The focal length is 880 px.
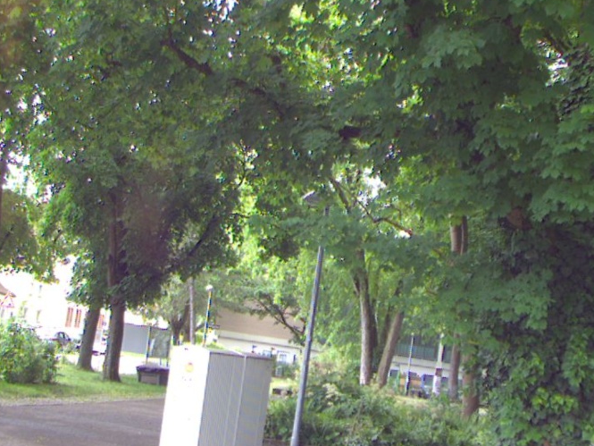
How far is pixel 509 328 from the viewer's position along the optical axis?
885 cm

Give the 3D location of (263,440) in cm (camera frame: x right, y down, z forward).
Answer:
(-41, 246, 1017)

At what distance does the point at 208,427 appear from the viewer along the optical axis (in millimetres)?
8316

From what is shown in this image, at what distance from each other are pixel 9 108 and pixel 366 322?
30.7 m

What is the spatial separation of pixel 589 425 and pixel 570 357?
0.83 m

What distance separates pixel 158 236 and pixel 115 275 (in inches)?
77.6

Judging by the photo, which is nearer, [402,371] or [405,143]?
[405,143]

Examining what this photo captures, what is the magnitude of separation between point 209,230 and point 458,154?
21.4 meters

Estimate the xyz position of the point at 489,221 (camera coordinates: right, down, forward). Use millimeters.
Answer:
(1759, 0, 8273)

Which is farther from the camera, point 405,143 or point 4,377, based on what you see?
point 4,377

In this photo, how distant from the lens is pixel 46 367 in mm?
21661

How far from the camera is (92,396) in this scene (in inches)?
826

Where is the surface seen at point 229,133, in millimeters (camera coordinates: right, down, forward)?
(-787, -954, 10153)

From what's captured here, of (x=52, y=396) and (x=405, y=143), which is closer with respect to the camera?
(x=405, y=143)

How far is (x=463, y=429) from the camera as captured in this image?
18.6 meters

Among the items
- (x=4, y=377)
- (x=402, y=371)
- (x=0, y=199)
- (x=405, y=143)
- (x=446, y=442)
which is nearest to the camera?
(x=405, y=143)

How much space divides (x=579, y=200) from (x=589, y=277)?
7.76 feet

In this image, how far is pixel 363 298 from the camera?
42154 millimetres

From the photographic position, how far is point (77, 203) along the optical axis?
22.7m

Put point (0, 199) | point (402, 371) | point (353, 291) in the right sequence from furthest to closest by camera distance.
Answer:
point (402, 371)
point (353, 291)
point (0, 199)

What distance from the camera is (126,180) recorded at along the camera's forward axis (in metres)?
23.8

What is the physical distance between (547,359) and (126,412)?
1098cm

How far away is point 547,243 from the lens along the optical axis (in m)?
8.06
